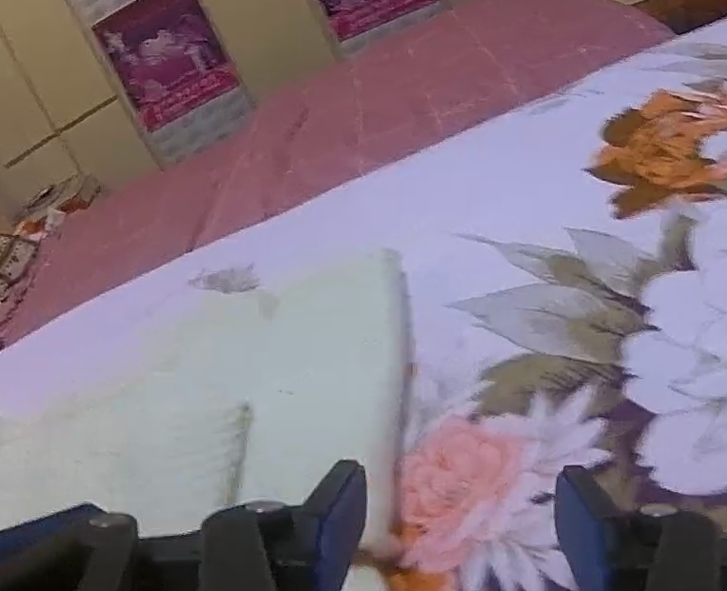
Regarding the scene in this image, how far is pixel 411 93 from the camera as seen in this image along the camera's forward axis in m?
1.37

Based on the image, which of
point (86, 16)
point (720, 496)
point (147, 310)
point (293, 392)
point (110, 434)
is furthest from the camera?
point (86, 16)

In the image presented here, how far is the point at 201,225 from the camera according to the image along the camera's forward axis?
1401mm

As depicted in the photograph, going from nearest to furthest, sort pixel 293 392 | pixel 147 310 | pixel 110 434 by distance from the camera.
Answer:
pixel 293 392
pixel 110 434
pixel 147 310

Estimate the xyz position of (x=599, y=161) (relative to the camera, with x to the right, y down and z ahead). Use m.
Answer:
(0.112, -0.065, 0.321)

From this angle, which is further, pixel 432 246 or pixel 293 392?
pixel 432 246

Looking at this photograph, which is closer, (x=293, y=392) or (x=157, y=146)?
(x=293, y=392)

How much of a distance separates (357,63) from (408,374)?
1.65 m

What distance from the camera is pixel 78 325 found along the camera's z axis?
443 millimetres

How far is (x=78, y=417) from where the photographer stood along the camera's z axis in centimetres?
35.5

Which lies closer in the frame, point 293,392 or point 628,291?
point 628,291

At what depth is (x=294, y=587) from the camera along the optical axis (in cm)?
9.4

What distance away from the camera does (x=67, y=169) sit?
2.46m

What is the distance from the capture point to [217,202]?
1.38 m

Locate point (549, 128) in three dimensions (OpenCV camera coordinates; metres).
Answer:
(0.099, -0.091, 0.369)

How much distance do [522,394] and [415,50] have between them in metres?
1.54

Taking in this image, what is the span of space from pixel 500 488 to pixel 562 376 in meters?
0.05

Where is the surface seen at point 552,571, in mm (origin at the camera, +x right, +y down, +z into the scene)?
(48, 73, 172)

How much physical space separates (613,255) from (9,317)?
1640 mm

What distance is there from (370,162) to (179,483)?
93.9 centimetres

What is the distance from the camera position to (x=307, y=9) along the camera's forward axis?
2287mm

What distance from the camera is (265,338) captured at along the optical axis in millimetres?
323

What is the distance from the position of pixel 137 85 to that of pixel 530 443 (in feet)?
7.99
